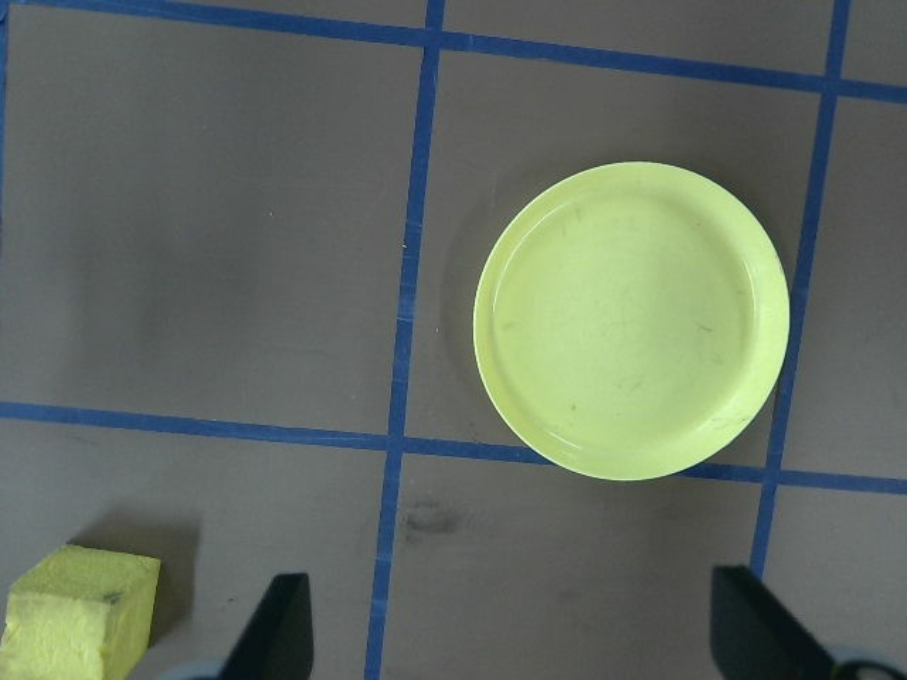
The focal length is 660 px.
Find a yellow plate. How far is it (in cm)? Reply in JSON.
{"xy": [631, 319], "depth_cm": 39.3}
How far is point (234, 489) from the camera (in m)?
0.399
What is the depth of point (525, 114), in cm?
37.8
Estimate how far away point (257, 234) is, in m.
0.381
